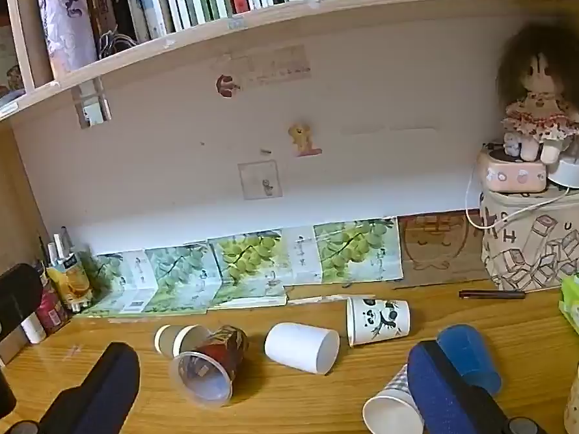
* **width (the white paper cup near column 299, row 347):** 2.4 inches
* **the white paper cup near column 299, row 347 length:** 4.0 inches
* **the white paper cup near column 299, row 347 distance to camera:** 20.9 inches
* **the doll near column 545, row 79 depth estimate:** 18.3 inches
